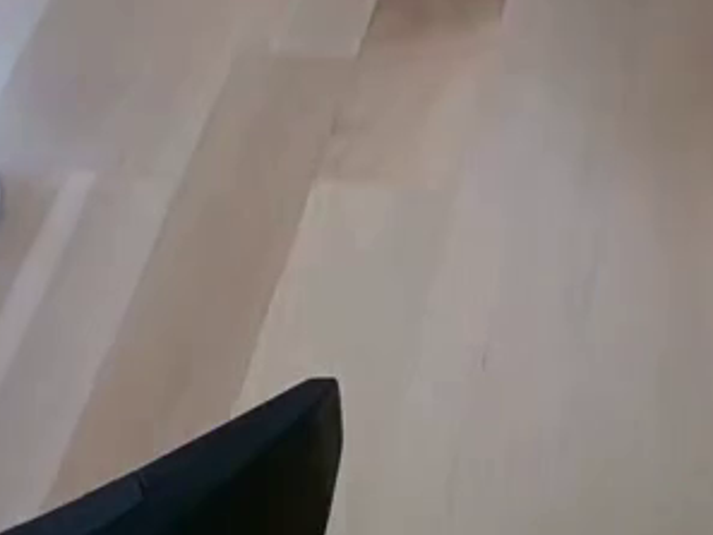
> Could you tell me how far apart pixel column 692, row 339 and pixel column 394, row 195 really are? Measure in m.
0.100 meters
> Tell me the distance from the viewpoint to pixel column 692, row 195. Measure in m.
0.209 meters
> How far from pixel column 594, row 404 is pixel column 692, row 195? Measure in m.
0.067 meters
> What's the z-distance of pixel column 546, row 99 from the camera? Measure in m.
0.240 meters
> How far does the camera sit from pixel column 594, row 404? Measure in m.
0.194 meters
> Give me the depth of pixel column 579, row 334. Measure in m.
0.203 meters
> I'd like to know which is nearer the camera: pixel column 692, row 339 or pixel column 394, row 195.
Pixel column 692, row 339
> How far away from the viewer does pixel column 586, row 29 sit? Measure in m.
0.246 meters
